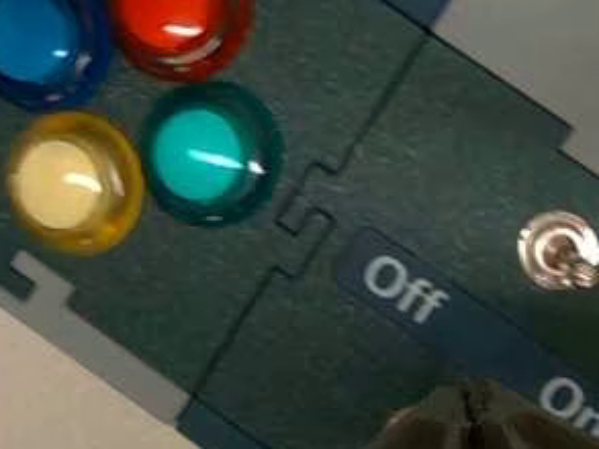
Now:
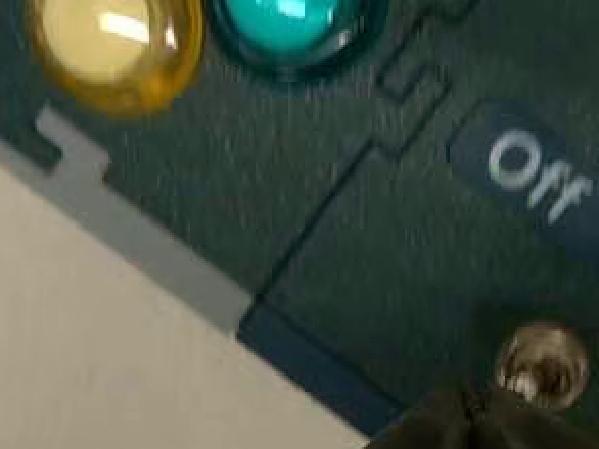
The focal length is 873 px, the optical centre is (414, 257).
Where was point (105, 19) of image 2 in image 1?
[66, 180]
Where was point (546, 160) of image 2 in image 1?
[411, 275]
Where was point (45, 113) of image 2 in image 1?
[21, 254]
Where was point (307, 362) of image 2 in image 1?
[233, 446]
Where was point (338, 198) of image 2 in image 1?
[251, 312]
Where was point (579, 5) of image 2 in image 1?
[427, 156]
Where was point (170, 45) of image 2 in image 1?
[117, 199]
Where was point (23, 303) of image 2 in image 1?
[9, 410]
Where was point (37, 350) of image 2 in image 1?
out of view
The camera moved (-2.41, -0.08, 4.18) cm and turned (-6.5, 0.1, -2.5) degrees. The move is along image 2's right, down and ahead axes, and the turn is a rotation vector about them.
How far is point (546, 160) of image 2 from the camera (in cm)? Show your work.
Same point in image 1: (411, 275)
Lens distortion: small
With the camera's turn undone = (411, 275) rotated by (6.5, -0.1, 2.5) degrees = (411, 176)
Parallax in x = 411 - 546 = -135 px
Pixels from centre = 411 - 414 = -3 px
Depth = (focal length · move right - pixels from centre · move ahead) / parallax = (873 · (-2.41) - (-3) · 4.18) / (-135) = (-2103.93 - (-12.54)) / (-135) = -2091.39 / (-135) = 15.5 cm
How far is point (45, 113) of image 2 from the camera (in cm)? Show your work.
Same point in image 1: (21, 254)
Lens distortion: small
With the camera's turn undone = (21, 254) rotated by (6.5, -0.1, 2.5) degrees = (19, 137)
Parallax in x = 19 - 45 = -26 px
Pixels from centre = 19 - 414 = -395 px
Depth = (focal length · move right - pixels from centre · move ahead) / parallax = (873 · (-2.41) - (-395) · 4.18) / (-26) = (-2103.93 - (-1651.1)) / (-26) = -452.83 / (-26) = 17.4 cm
